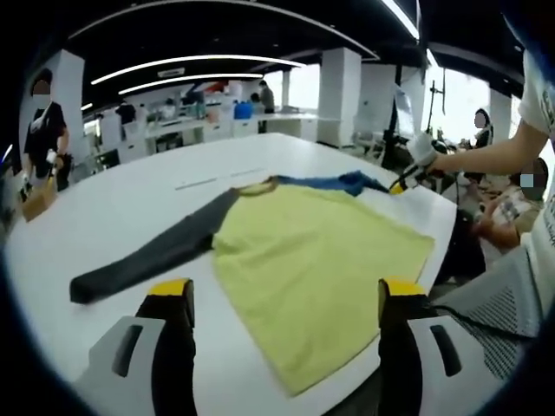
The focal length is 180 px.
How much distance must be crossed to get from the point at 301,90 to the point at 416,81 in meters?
3.420

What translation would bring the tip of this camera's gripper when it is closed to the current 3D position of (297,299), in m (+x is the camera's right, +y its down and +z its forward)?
(0.019, 0.070, 0.086)

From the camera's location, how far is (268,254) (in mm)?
274

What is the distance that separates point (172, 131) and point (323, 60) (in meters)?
4.022

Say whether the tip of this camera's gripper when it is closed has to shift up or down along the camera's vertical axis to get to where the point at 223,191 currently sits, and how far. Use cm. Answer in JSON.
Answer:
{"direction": "up", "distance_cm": 8.5}

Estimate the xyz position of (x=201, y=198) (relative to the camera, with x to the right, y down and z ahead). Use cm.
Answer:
(-20.8, -1.6, 42.7)

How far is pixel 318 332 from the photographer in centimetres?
17.0

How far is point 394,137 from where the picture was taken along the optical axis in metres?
0.701

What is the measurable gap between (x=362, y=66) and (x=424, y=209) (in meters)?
5.352

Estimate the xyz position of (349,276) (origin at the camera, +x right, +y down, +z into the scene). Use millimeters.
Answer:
(93, 105, 241)

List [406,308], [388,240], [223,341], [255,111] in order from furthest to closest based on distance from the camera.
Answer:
[255,111]
[388,240]
[223,341]
[406,308]

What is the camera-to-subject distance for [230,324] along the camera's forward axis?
17.5 centimetres

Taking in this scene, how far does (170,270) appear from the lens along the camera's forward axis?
0.760 feet

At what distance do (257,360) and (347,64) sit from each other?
16.065ft

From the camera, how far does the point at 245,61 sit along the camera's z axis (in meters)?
4.623

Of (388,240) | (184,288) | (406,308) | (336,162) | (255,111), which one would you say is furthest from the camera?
(255,111)

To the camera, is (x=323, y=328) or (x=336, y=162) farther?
(x=336, y=162)

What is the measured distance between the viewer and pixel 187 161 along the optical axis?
26.90 inches

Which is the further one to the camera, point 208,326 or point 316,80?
point 316,80

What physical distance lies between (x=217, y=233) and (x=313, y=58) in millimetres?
5923

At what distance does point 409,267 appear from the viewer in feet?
0.809

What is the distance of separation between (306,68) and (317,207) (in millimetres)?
5883

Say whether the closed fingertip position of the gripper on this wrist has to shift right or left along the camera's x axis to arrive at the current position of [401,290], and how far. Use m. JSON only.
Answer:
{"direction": "right", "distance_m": 0.066}

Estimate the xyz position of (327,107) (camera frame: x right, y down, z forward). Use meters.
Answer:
(1.040, -2.374, 4.014)

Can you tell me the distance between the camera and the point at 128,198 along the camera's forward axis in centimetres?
41.1

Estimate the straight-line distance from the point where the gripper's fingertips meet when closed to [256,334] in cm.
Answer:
10.9

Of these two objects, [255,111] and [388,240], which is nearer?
[388,240]
